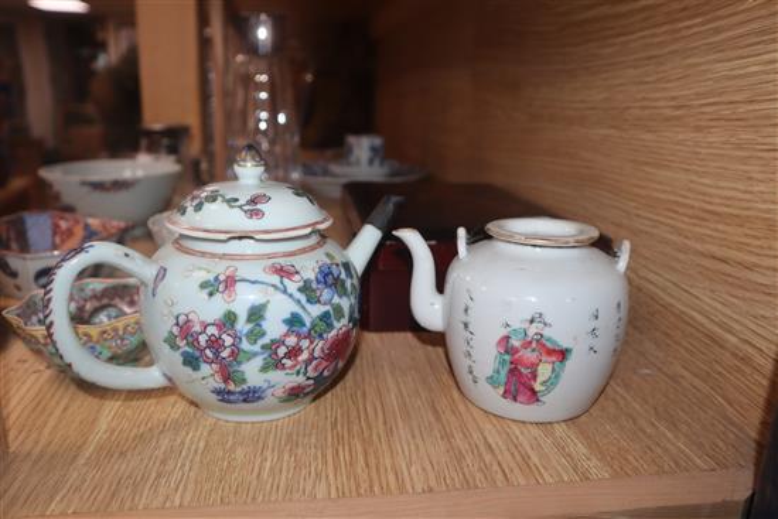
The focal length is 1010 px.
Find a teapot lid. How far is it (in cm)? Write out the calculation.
Location: (248, 207)
Endpoints: (170, 212), (323, 210)
Span in pixels = sqrt((323 - 170)^2 + (212 - 210)^2) = 153 px
Physical span ≈ 9.1 cm
Depth = focal length * physical span / span in pixels = 1010 * 9.1 / 153 = 60.1 cm
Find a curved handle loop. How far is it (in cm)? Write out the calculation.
Location: (67, 328)
Endpoints: (82, 246), (111, 388)
Span in pixels = sqrt((111 - 82)^2 + (388 - 246)^2) = 145 px
Physical span ≈ 8.6 cm
Depth = focal length * physical span / span in pixels = 1010 * 8.6 / 145 = 59.9 cm
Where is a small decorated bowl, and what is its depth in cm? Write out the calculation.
Location: (115, 185)
Endpoints: (38, 174), (174, 187)
Span in pixels = sqrt((174 - 38)^2 + (187 - 174)^2) = 137 px
Physical span ≈ 13.3 cm
Depth = focal length * physical span / span in pixels = 1010 * 13.3 / 137 = 98.1 cm
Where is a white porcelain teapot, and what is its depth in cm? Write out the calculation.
Location: (235, 299)
Endpoints: (57, 347), (368, 259)
Span in pixels = sqrt((368 - 57)^2 + (347 - 259)^2) = 323 px
Physical span ≈ 19.0 cm
Depth = focal length * physical span / span in pixels = 1010 * 19.0 / 323 = 59.4 cm
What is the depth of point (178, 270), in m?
0.59
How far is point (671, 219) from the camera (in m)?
0.71
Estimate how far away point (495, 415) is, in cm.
63.7
